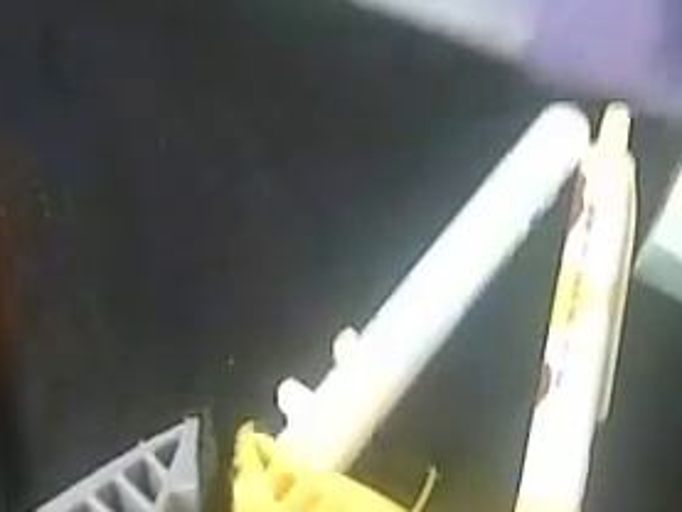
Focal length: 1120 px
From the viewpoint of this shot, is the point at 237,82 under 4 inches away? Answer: no
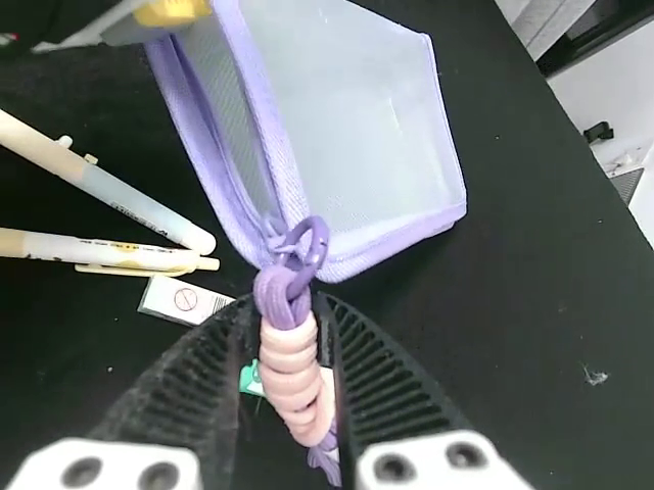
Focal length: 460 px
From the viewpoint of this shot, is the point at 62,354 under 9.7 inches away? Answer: yes
